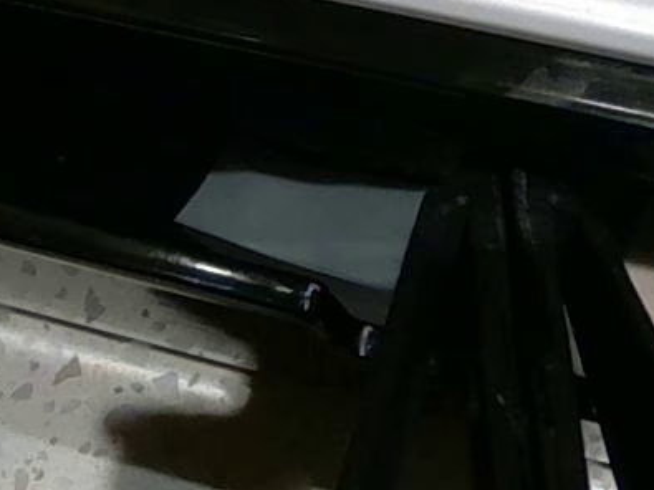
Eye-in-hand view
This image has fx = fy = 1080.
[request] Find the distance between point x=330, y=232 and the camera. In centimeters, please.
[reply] 15.0 cm.
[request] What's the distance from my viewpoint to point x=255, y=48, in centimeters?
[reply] 10.8 cm.
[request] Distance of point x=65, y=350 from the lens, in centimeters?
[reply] 17.3 cm.
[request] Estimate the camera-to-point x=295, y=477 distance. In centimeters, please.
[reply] 16.1 cm.
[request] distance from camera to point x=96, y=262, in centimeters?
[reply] 11.6 cm.
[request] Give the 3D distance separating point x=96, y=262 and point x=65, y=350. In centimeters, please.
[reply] 6.1 cm.
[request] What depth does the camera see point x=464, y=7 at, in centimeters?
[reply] 10.7 cm.
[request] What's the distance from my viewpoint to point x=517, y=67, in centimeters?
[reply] 10.3 cm.
